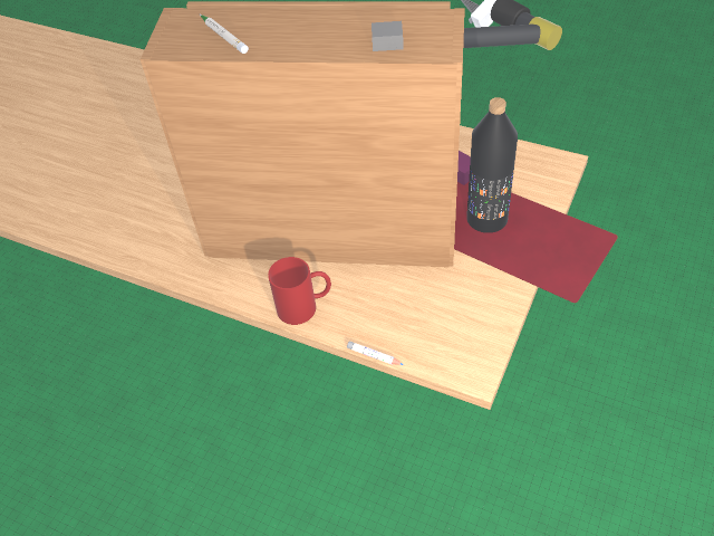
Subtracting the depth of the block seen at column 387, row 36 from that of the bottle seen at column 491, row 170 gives 0.3 m.
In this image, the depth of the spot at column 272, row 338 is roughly 2.4 m.
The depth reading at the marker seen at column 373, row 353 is 1.5 m.
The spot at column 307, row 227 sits 1.6 m from the camera.
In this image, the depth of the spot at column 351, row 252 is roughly 1.6 m.
